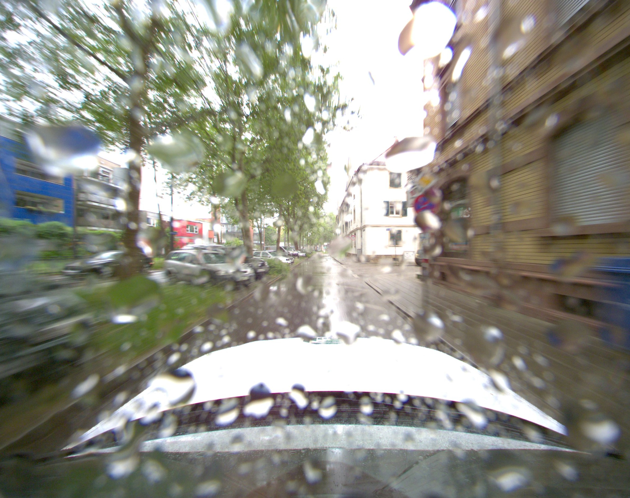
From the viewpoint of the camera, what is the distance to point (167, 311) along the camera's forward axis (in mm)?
4463

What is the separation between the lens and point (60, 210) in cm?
2477

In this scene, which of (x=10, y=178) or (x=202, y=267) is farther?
(x=10, y=178)

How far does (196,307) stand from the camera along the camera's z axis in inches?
205

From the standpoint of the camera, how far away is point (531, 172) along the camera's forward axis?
4.93m

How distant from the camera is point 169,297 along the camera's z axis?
532cm

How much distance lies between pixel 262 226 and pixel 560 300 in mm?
47100

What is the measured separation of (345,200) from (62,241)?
34.0 meters

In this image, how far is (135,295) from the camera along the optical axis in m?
5.61

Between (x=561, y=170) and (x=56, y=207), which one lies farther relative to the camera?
(x=56, y=207)

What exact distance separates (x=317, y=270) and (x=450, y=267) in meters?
10.0

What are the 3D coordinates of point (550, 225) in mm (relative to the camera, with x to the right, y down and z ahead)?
(4510, -431, 4598)

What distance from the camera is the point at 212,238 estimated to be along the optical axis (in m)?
57.1

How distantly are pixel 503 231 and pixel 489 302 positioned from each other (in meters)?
1.76

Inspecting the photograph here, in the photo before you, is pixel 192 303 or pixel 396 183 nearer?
pixel 192 303

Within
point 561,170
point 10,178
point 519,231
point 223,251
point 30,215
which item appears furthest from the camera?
point 30,215

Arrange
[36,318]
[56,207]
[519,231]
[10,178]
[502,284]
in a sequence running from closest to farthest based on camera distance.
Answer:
[36,318] < [519,231] < [502,284] < [10,178] < [56,207]

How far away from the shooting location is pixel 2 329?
7.05 ft

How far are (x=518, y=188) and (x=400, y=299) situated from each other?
3.59 metres

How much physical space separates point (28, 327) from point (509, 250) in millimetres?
7949

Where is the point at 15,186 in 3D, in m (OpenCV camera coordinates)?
(-25.67, -5.07, 19.88)

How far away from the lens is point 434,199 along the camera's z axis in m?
5.56

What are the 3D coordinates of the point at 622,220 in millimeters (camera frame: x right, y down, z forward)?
(4436, -395, 3454)
